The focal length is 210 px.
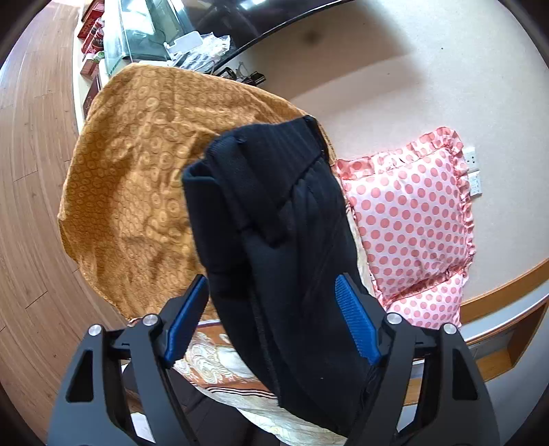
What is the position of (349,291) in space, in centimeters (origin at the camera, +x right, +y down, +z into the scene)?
(3.5, 3.2, 9.2)

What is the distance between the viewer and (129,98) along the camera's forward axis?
0.097m

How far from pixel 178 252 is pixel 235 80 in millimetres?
647

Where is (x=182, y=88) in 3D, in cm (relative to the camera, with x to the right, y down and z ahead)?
(-6.5, -9.7, 11.7)

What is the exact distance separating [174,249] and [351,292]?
0.105 meters

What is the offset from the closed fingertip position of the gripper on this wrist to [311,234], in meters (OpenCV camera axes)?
(0.024, -0.028, 0.007)

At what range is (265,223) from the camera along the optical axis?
3.84 inches

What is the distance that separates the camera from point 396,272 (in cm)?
57.2

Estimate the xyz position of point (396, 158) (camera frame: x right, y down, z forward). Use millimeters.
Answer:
(371, -202, 542)

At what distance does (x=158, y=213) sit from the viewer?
11.7 centimetres

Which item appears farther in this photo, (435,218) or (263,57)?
(263,57)

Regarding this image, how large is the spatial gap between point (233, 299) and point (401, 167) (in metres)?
0.605

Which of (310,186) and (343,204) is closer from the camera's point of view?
(310,186)

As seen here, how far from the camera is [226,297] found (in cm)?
10.0

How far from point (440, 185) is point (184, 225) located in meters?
0.668

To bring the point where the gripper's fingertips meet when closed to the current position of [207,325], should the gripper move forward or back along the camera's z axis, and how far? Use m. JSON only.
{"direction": "forward", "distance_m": 0.024}

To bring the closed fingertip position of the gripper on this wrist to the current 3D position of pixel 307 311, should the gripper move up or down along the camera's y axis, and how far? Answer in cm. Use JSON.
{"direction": "down", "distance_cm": 2.0}

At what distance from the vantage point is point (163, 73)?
103mm

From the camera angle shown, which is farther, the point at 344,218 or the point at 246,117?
the point at 344,218

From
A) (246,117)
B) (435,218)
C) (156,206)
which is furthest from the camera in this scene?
(435,218)

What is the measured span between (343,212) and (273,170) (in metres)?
0.132

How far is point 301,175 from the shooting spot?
5.65 inches

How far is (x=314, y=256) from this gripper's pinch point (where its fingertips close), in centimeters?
3.2

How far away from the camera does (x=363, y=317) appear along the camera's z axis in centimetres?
7.5

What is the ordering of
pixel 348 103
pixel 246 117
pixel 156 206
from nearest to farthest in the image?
pixel 156 206
pixel 246 117
pixel 348 103

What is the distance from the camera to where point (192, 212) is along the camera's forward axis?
87 mm

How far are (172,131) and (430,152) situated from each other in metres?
0.689
